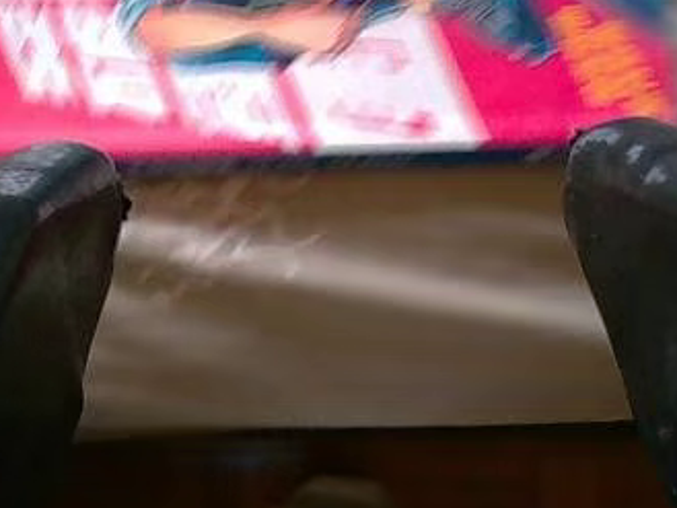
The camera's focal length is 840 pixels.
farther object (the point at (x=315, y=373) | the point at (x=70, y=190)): the point at (x=315, y=373)
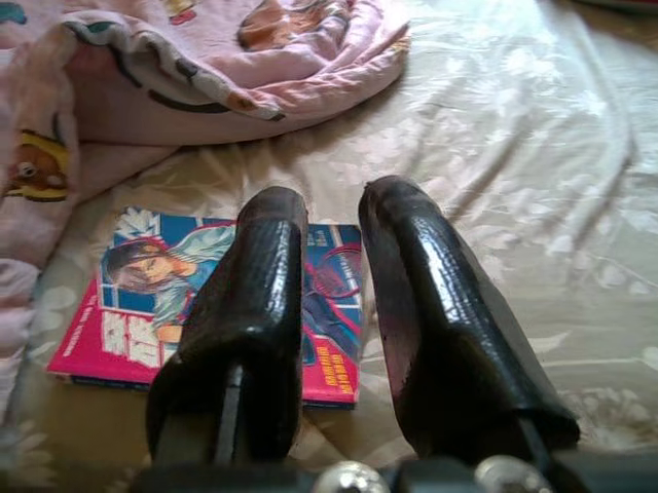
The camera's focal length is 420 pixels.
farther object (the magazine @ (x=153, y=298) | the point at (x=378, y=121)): the point at (x=378, y=121)
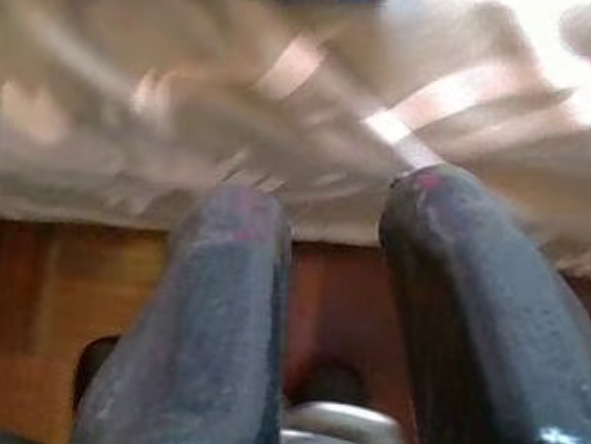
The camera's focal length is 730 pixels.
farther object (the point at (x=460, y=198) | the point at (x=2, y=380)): the point at (x=2, y=380)
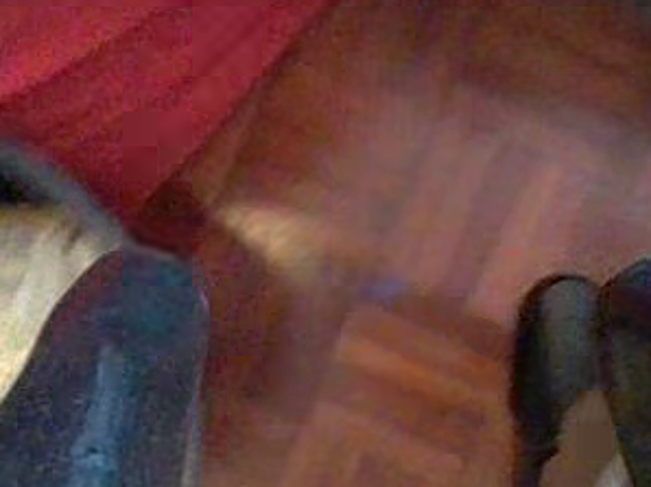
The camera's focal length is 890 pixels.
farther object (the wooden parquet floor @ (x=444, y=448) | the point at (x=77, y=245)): the wooden parquet floor @ (x=444, y=448)
